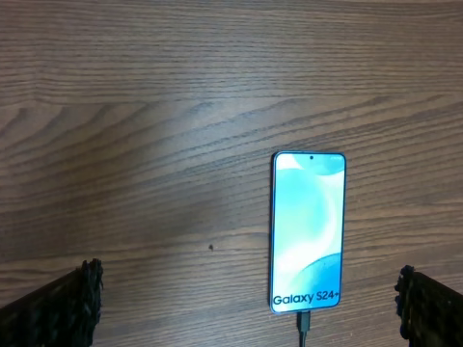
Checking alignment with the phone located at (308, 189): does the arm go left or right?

right

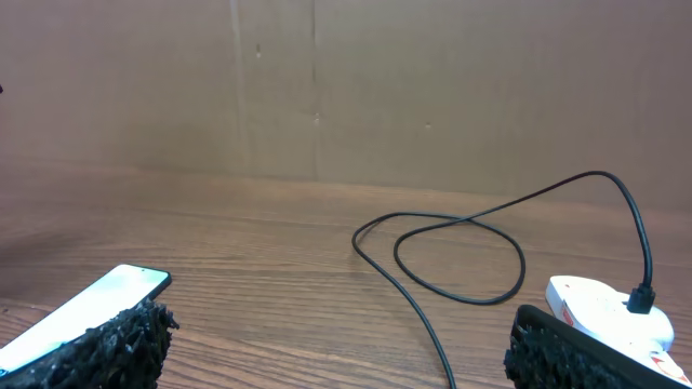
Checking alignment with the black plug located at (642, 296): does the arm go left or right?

right

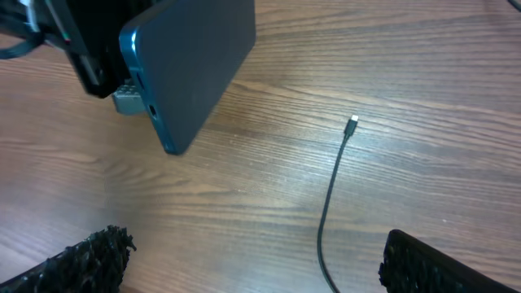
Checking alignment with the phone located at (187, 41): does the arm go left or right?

left

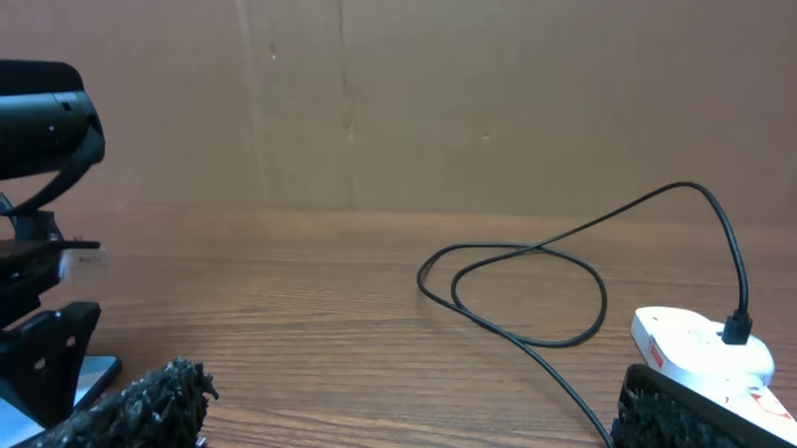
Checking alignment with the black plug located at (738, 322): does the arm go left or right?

right

